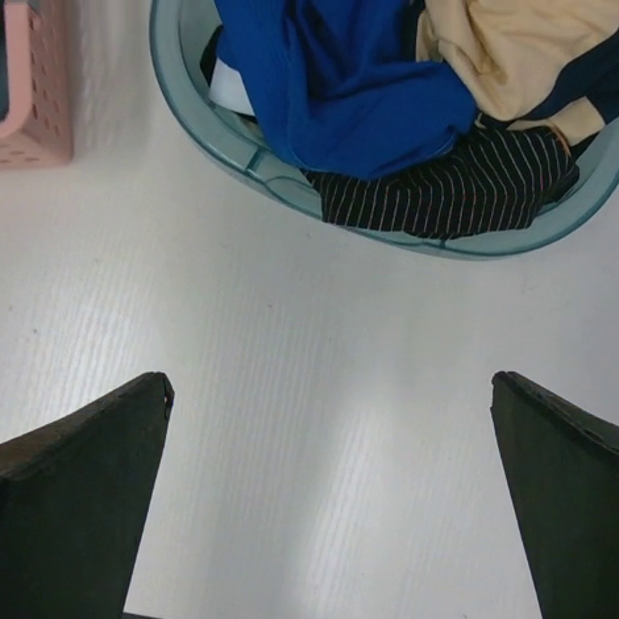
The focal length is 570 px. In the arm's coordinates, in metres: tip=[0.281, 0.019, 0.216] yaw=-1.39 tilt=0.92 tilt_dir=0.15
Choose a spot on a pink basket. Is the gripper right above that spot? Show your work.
Pink basket: at (28, 141)
Going straight down, the gripper lands at: (317, 355)
Offset right in the image ~ -0.151 m
Offset up in the image ~ 0.112 m
Image right, in the arm's axes = (cos(yaw), sin(yaw)) = (cos(-1.39), sin(-1.39)) = (0.180, -0.984)
Image up, in the arm's axes = (-sin(yaw), cos(yaw)) = (0.984, 0.180)
Move = offset right * image right + offset up * image up = -0.151 * (0.180, -0.984) + 0.112 * (0.984, 0.180) = (0.083, 0.169) m
Goal = tip + move = (0.281, 0.019) + (0.083, 0.169) = (0.364, 0.188) m
Length of the move = sqrt(0.083**2 + 0.169**2) = 0.188 m
Lined up (within 0.02 m)? 0.188 >= 0.02, so no
